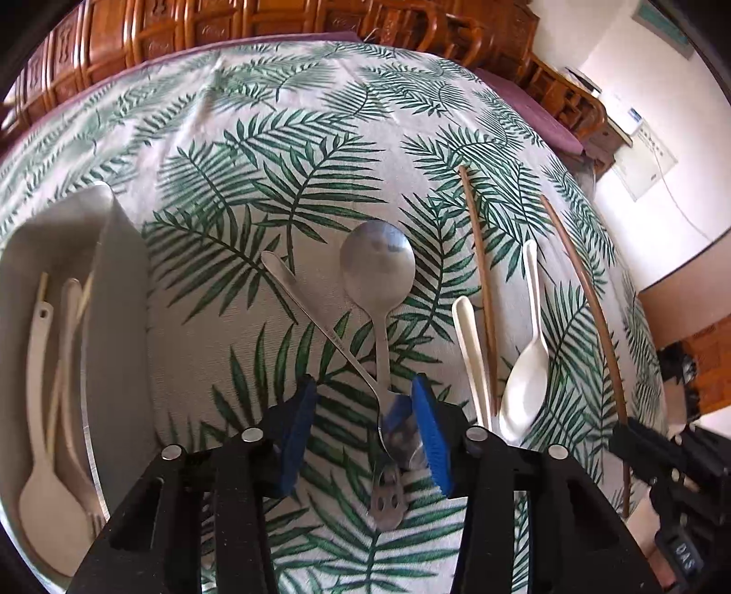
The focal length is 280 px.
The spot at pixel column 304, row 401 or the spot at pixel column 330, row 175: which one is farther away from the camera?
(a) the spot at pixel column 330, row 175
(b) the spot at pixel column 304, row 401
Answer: (a) the spot at pixel column 330, row 175
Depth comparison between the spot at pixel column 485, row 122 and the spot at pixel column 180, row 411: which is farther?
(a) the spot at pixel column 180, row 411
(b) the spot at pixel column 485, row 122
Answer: (b) the spot at pixel column 485, row 122
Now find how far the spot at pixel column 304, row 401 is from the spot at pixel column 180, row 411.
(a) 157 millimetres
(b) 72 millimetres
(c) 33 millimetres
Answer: (b) 72 millimetres
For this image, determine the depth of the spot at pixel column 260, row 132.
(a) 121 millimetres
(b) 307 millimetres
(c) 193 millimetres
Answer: (c) 193 millimetres
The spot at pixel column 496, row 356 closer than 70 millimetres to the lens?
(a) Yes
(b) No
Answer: (b) No
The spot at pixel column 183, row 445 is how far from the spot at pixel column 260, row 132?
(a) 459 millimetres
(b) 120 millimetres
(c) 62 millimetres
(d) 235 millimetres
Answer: (d) 235 millimetres
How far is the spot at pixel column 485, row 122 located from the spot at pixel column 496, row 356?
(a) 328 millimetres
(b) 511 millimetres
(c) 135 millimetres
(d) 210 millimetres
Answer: (a) 328 millimetres
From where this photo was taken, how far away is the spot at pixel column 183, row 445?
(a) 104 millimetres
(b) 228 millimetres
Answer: (a) 104 millimetres
